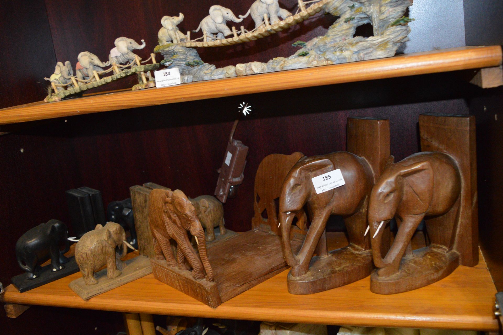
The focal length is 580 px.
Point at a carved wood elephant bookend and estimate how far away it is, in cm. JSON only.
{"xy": [430, 202], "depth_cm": 73.7}
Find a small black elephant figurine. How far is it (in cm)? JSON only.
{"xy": [43, 248], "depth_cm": 88.9}
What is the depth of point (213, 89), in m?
0.728
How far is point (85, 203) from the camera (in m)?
0.964
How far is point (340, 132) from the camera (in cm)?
91.4
